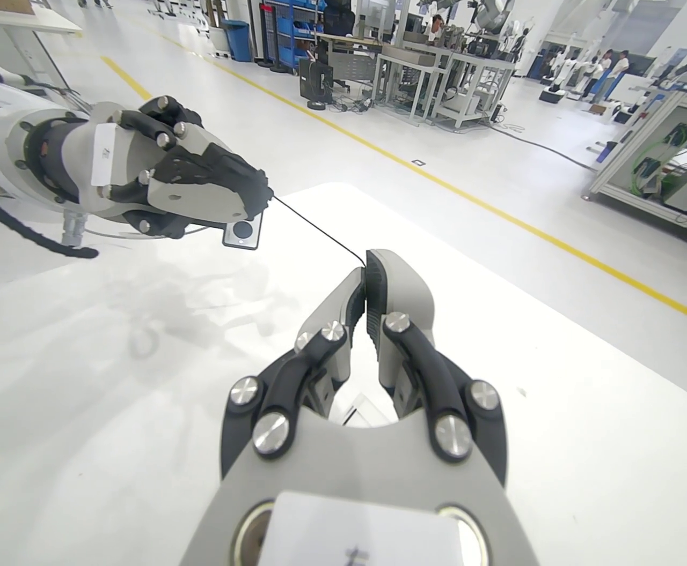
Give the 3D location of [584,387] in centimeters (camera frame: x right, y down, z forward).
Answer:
(29.1, 16.3, 31.6)

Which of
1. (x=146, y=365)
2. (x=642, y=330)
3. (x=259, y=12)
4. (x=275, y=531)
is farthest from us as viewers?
(x=259, y=12)

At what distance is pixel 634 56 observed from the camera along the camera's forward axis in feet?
13.717

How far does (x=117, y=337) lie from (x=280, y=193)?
1.662 meters

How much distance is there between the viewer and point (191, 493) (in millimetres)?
196

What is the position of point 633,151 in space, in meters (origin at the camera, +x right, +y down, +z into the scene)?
(2.377, -0.996, 2.103)

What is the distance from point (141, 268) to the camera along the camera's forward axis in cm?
33.9

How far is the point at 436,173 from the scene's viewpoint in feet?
7.797

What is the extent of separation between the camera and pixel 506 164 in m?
2.813

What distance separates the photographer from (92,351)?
0.257m

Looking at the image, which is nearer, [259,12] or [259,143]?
[259,143]

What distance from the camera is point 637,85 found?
4009 millimetres

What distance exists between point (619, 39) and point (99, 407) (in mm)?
7591

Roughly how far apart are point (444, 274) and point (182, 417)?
15.62 inches

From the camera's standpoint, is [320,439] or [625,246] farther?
[625,246]

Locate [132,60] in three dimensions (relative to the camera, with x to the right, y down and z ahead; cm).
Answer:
(-322.1, -284.1, 329.9)

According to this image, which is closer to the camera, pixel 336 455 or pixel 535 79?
pixel 336 455

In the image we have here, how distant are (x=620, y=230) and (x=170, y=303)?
3099mm

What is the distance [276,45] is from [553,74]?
5831mm

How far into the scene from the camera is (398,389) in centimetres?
8.6

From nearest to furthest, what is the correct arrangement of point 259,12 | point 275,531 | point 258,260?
point 275,531, point 258,260, point 259,12

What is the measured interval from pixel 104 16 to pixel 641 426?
773.2 cm

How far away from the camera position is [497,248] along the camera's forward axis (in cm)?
168.5
